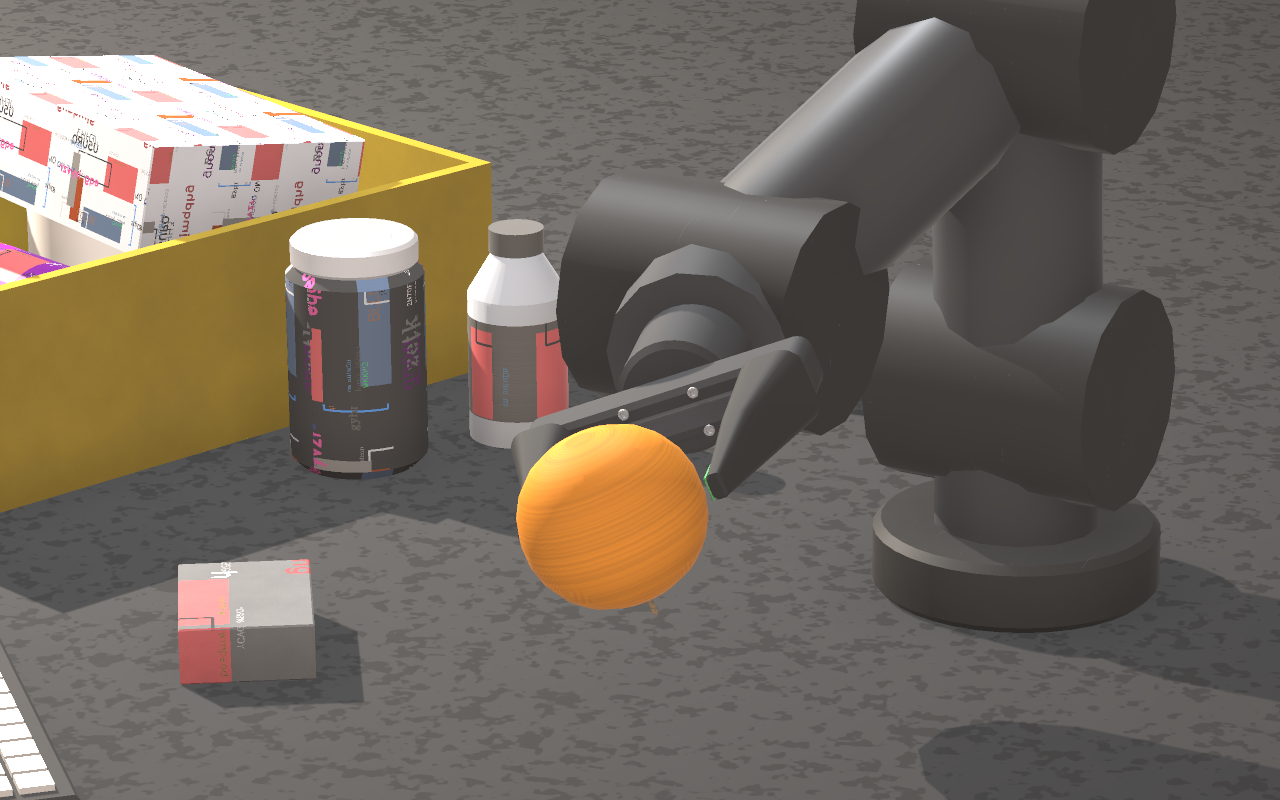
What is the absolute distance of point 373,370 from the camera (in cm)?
252.6

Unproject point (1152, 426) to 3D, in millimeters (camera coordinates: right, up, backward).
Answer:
(253, -13, -2368)

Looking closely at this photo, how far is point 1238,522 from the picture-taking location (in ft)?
8.13

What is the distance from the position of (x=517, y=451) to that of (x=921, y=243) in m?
0.87

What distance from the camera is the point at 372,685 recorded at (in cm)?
227.7

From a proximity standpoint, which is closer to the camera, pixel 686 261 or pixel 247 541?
pixel 686 261

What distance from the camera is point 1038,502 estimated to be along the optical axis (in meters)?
2.34

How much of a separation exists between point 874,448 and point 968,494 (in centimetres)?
5.3

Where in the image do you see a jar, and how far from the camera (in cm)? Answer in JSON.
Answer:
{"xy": [356, 348], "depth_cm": 252.0}

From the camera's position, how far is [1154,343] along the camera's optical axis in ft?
7.72

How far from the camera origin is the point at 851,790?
2155 millimetres

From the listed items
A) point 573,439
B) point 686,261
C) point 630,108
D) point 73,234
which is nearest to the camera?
point 573,439

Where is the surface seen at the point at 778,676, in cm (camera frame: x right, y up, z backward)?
(6.6, -13.2, -228.4)

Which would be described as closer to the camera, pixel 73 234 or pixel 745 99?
pixel 73 234

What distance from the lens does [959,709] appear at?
2.24 metres

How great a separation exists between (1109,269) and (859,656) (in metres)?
0.65

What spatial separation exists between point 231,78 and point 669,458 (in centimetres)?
138.4

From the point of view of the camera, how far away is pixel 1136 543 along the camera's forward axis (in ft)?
7.72
